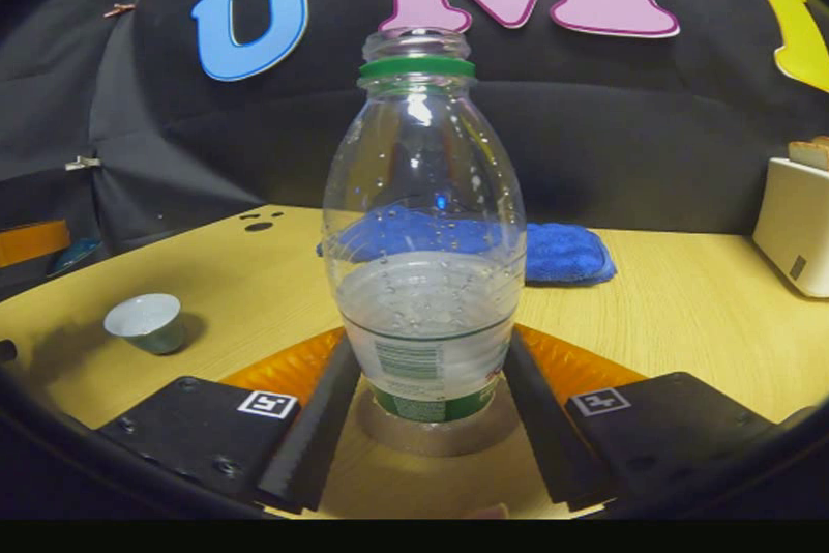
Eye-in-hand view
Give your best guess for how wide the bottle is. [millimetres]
62 mm

